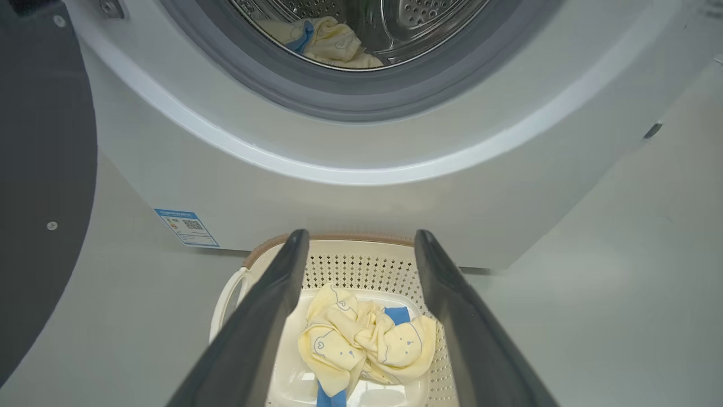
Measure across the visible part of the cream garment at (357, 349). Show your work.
Actual span: about 17.9 cm
Endpoints: (304, 331), (425, 372)
Apparent span = sqrt((425 - 304)^2 + (372 - 331)^2) = 128 px
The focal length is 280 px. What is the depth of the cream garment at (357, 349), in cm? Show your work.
Distance = focal length * actual span / apparent span = 280 * 17.9 / 128 = 39.2 cm
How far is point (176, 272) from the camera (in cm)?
50.9
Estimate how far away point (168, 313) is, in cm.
46.6
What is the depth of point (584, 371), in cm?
42.3
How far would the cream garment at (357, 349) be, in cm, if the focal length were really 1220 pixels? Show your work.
Distance = focal length * actual span / apparent span = 1220 * 17.9 / 128 = 170.6 cm
